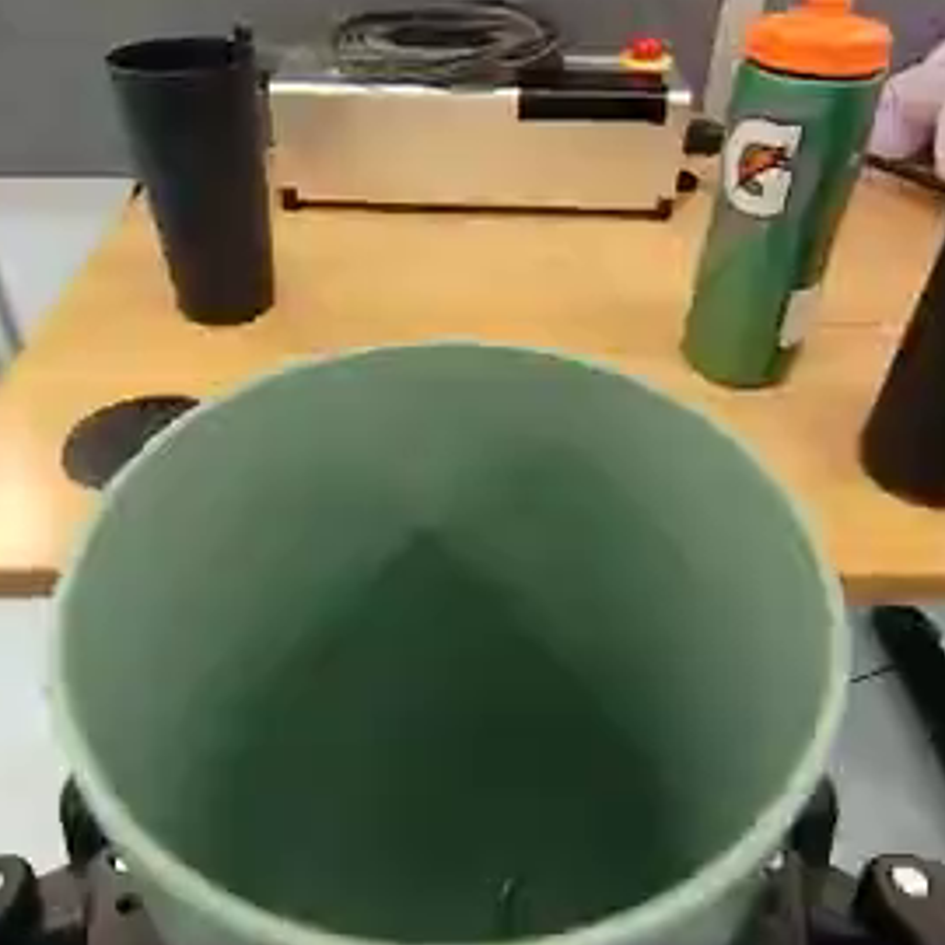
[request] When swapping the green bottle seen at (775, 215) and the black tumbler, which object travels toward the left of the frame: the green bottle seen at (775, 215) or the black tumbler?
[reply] the green bottle
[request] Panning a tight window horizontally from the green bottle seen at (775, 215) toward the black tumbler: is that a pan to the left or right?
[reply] left
